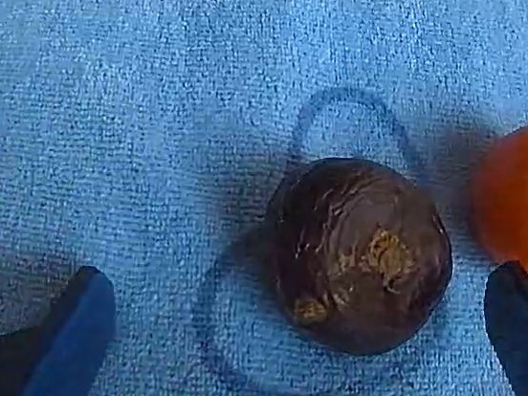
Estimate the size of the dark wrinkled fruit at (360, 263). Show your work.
True size: about 3.9 cm
Edge pixels: (351, 158), (369, 353)
Apparent size = sqrt((369 - 351)^2 + (353 - 158)^2) = 196 px
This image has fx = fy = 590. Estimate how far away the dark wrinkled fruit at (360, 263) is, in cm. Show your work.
Distance = focal length * true size / apparent size = 590 * 3.9 / 196 = 11.7 cm
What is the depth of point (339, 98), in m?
0.153
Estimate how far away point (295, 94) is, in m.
0.152
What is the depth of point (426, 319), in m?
0.115
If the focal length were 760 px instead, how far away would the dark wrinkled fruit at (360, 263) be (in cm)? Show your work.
Distance = focal length * true size / apparent size = 760 * 3.9 / 196 = 15.1 cm
